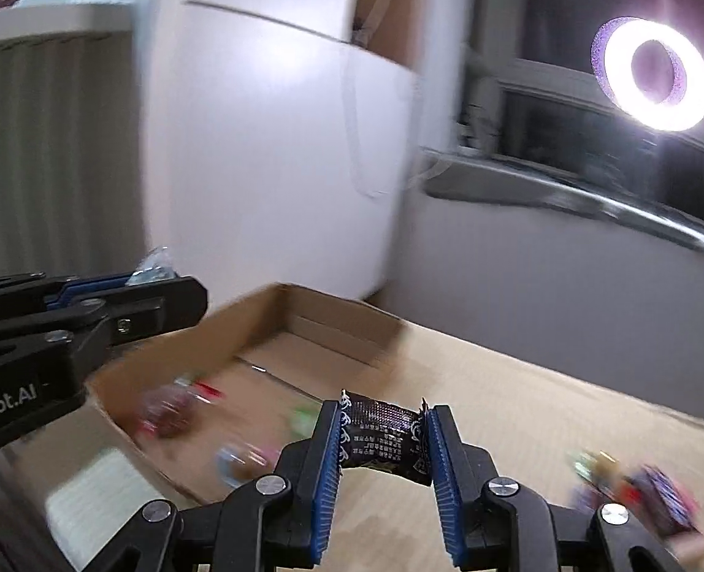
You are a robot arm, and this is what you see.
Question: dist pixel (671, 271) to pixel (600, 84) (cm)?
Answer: 91.7

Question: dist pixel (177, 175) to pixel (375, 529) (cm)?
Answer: 36.4

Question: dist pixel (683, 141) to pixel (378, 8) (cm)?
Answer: 121.1

